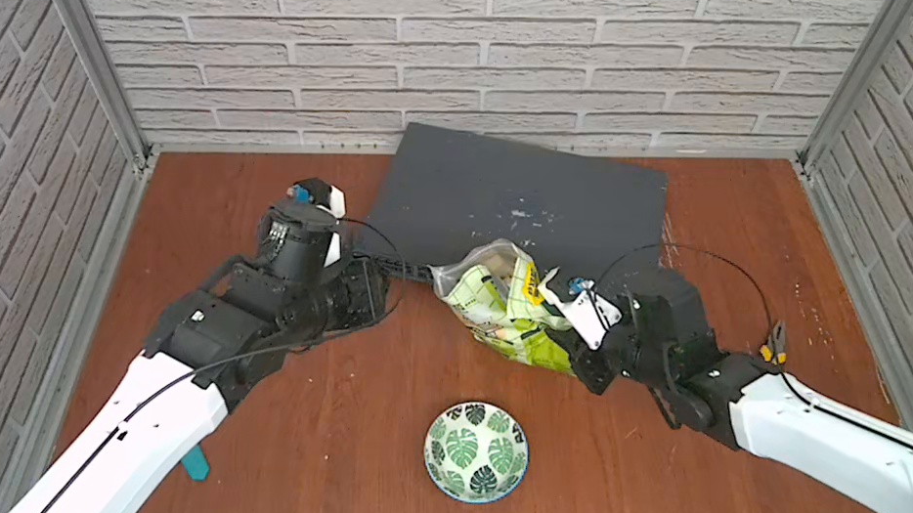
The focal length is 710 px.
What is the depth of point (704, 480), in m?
0.879
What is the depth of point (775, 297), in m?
1.051
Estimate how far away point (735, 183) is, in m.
1.198
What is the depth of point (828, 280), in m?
1.074
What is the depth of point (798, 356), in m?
0.974
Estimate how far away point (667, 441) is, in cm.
91.4
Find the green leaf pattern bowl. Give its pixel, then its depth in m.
(477, 452), 0.890 m
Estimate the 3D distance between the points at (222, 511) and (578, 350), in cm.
47.0
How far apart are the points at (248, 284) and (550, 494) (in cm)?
51.1
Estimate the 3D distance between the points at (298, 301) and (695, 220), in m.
0.770
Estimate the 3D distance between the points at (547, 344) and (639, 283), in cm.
20.5
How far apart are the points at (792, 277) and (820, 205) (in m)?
0.228
